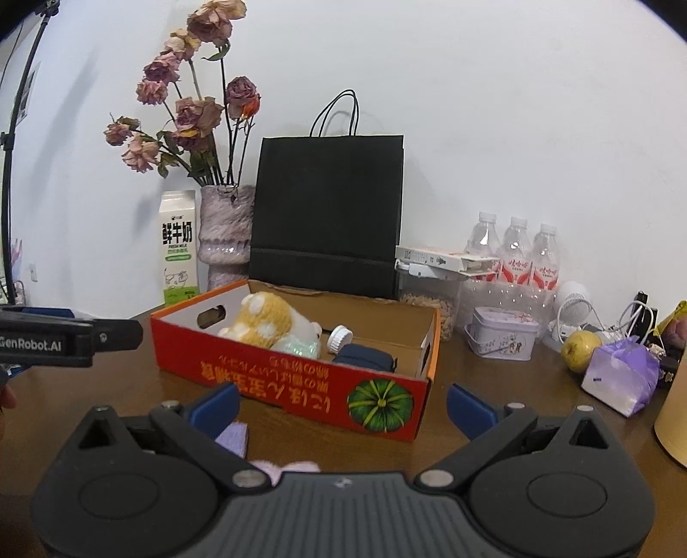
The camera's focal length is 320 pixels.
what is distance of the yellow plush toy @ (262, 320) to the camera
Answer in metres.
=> about 0.337 m
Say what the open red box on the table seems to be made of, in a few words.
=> Printed cardboard
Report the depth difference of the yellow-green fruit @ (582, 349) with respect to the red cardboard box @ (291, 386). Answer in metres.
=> about 0.090 m
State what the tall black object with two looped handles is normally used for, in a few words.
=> Carrying shopping or gifts
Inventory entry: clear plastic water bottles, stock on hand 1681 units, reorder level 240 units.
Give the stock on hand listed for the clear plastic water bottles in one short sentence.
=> The stock on hand is 1681 units.
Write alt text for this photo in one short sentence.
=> A robot gripper faces a brown table with an open red box, a black bag and a vase of dried flowers.
